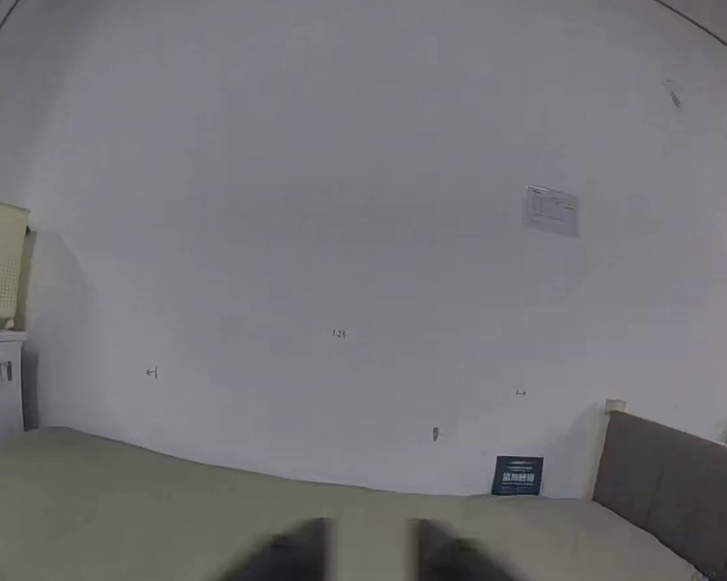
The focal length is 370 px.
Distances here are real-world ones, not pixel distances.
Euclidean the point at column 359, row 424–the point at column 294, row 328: 36.5 cm
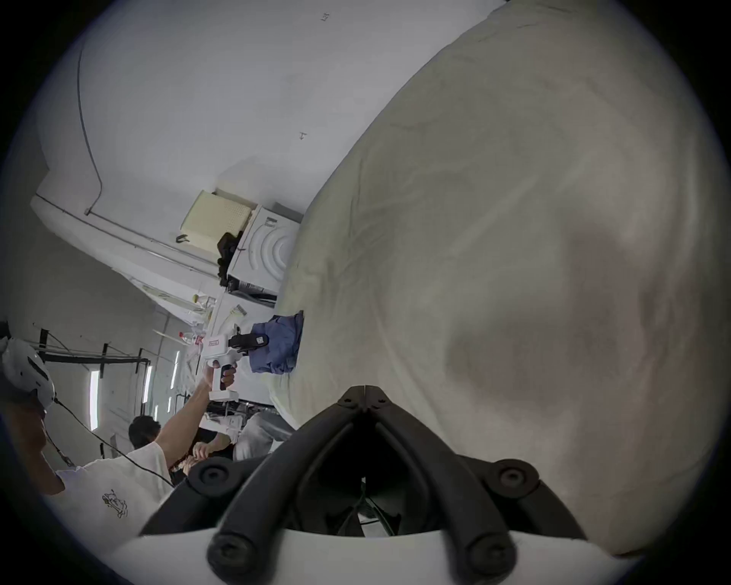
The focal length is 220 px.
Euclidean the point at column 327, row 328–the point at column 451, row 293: 24.6 cm
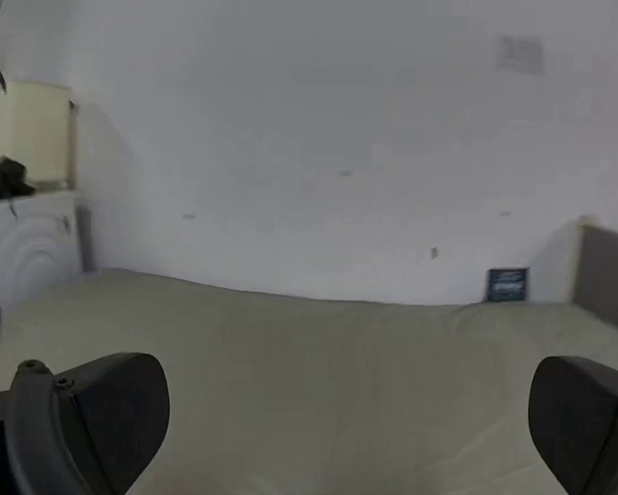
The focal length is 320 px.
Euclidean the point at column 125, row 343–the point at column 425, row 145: 114.2 cm
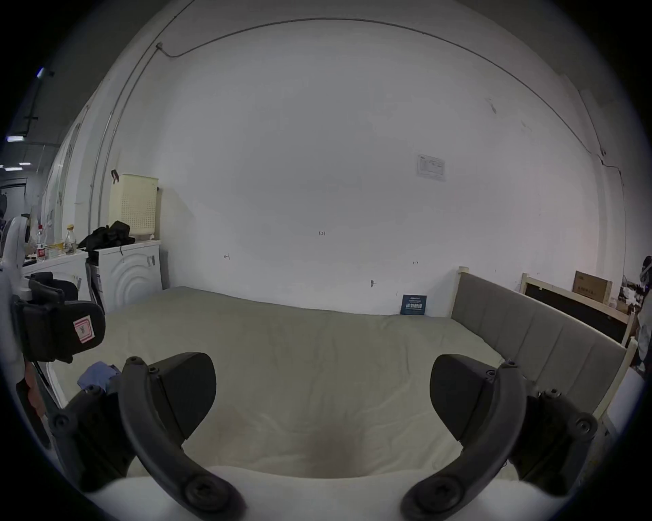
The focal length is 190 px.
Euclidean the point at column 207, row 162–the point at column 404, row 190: 138.7 cm
